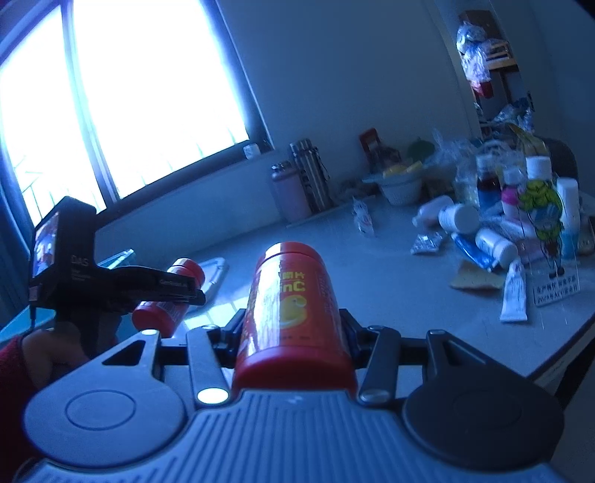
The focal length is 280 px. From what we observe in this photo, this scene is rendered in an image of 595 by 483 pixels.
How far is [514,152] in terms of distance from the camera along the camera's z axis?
0.436 metres

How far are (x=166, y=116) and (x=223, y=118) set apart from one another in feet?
0.836

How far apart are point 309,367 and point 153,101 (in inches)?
48.97

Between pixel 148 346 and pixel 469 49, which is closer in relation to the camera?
pixel 148 346

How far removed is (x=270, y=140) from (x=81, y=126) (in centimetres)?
87.0

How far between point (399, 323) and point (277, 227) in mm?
621

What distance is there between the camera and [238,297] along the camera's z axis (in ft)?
1.701

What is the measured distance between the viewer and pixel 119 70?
84.3 centimetres

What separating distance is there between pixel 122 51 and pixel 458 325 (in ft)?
4.844

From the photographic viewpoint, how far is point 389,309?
0.340m

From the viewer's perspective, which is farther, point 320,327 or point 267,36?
point 267,36

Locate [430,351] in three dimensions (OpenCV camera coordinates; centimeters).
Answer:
(4.2, 3.1, 7.4)

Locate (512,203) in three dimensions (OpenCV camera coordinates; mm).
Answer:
(332, -71, 325)

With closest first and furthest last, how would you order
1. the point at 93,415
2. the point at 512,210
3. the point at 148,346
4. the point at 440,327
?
the point at 93,415
the point at 148,346
the point at 440,327
the point at 512,210

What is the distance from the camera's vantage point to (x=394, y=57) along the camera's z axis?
78.5 cm

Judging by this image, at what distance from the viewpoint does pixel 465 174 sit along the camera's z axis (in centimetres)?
52.2

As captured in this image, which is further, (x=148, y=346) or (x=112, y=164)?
(x=112, y=164)

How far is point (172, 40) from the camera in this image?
2.766 ft

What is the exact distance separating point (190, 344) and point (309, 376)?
0.040m

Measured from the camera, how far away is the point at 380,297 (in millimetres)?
371

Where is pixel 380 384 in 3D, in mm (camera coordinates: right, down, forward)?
(21, 34, 61)

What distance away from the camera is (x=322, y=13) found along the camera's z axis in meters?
0.713

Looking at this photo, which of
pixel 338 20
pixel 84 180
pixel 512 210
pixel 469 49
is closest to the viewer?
pixel 512 210
